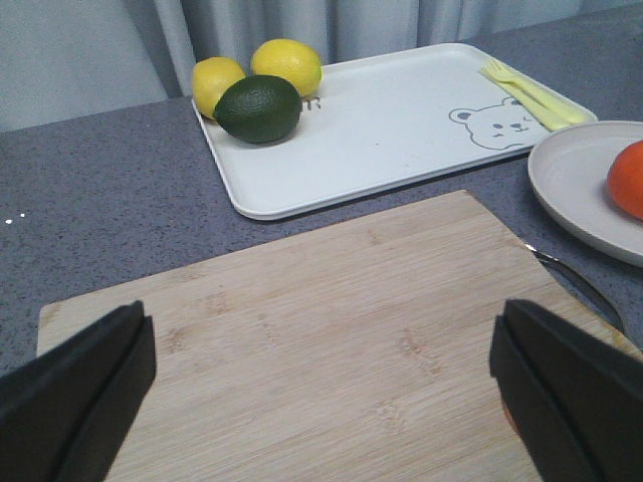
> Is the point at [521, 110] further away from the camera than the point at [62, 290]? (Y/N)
Y
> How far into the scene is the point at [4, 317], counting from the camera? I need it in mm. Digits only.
344
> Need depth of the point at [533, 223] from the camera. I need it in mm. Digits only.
399
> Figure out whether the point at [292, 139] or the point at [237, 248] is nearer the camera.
point at [237, 248]
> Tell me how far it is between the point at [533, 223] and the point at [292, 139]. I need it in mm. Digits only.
248
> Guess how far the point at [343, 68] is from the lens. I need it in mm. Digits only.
637
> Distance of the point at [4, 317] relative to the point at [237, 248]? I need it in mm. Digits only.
166
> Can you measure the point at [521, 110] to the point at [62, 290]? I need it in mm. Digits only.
476
